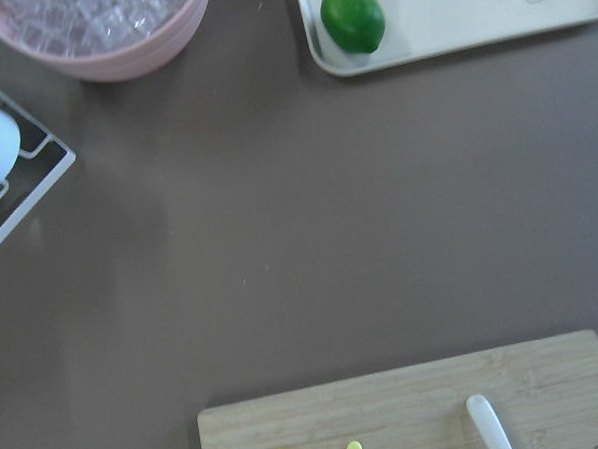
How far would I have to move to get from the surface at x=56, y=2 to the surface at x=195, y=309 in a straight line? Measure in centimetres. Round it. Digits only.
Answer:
27
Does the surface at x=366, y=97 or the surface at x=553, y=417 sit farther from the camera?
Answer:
surface at x=366, y=97
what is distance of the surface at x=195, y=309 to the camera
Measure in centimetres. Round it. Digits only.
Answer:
41
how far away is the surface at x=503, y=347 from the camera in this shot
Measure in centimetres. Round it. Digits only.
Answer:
39
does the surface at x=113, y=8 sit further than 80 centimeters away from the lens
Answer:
No.
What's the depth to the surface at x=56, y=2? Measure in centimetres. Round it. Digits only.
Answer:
39
